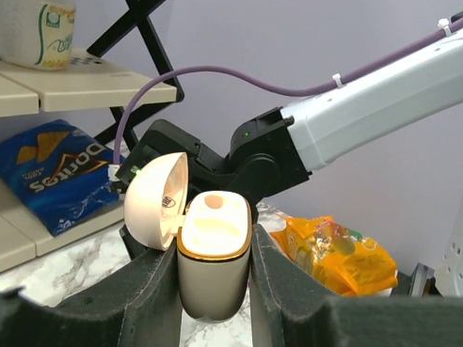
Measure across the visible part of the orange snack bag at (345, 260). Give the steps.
Actual size ≈ 20.4 cm
Endpoints: (285, 217), (385, 288)
Apparent size = √((385 - 285)² + (288 - 217)²) = 123 px
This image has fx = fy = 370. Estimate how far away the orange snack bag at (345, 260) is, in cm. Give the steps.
Depth = focal length × actual size / apparent size = 370 × 20.4 / 123 = 61.4 cm
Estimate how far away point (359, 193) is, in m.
0.77
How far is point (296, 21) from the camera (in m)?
0.75
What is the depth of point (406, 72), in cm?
29.3
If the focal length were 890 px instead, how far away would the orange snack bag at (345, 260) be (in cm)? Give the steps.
Depth = focal length × actual size / apparent size = 890 × 20.4 / 123 = 147.6 cm
